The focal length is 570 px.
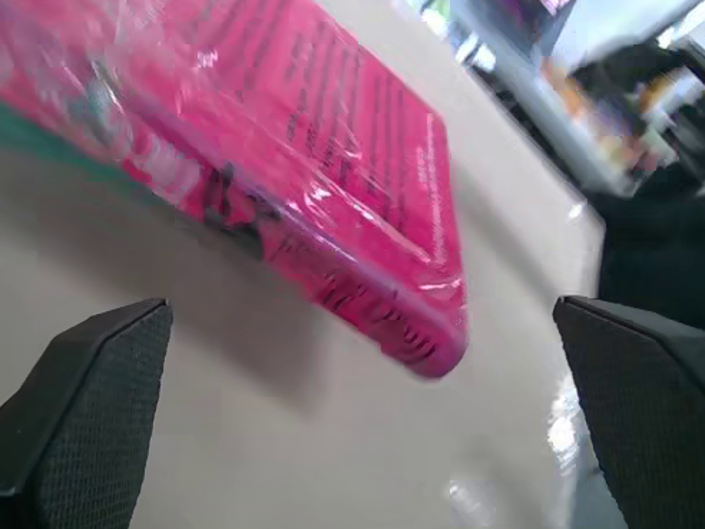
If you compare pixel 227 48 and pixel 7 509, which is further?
pixel 227 48

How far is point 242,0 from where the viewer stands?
8.16 inches

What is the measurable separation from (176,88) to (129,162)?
0.083 feet

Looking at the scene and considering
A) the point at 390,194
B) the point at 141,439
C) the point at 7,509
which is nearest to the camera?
the point at 7,509

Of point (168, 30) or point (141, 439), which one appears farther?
point (168, 30)

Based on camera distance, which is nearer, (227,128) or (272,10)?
(227,128)

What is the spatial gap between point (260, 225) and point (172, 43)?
6.2 cm

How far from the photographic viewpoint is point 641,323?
84 mm

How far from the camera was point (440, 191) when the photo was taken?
24.5 centimetres

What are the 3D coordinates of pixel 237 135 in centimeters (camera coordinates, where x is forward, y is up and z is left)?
(15.8, 3.6, 3.2)

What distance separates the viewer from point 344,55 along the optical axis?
249 millimetres

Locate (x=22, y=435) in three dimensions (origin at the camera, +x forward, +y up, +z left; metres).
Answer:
(0.058, -0.019, 0.036)

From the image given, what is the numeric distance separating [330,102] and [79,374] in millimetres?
165

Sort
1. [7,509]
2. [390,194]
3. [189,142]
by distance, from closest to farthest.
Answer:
1. [7,509]
2. [189,142]
3. [390,194]

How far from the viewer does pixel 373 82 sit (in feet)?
0.840

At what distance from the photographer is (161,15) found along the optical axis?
0.170m

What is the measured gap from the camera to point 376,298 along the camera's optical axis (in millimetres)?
169

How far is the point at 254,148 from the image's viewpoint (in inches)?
6.31

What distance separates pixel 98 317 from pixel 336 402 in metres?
0.132

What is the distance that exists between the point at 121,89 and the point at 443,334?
0.114 meters

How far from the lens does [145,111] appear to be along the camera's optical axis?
138mm

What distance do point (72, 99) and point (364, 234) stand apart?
0.089 meters

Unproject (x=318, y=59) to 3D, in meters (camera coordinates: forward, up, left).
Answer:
(0.225, 0.081, 0.014)
